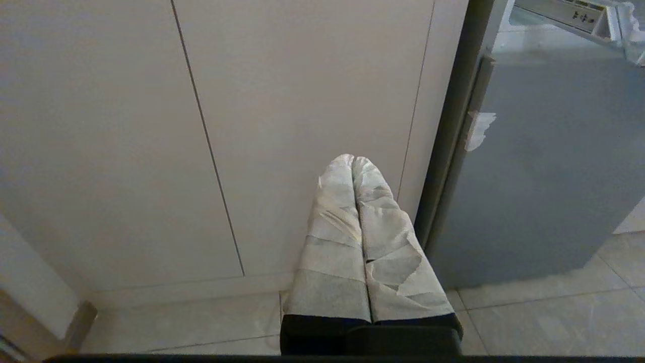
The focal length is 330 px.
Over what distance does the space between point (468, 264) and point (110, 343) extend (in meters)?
1.130

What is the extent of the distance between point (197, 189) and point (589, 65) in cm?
84.7

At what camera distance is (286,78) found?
2.028 feet

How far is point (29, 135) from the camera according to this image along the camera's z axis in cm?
62.9

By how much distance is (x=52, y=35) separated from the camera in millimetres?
526

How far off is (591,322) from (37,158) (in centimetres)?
154.2

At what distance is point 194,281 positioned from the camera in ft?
3.202

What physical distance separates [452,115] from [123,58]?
0.647m

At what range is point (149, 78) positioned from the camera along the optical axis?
58.8cm

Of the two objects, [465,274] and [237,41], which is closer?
[237,41]

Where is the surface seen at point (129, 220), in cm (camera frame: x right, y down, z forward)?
(-47.2, 8.5, 79.0)

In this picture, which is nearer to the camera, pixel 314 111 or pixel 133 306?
pixel 314 111

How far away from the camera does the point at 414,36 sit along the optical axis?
1.980ft

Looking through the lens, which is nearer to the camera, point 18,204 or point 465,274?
point 18,204

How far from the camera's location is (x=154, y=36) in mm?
545

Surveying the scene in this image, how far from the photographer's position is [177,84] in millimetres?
601

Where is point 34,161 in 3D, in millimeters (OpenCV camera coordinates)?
(-596, -49, 666)

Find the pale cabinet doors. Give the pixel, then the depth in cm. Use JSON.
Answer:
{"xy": [197, 128], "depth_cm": 66.0}
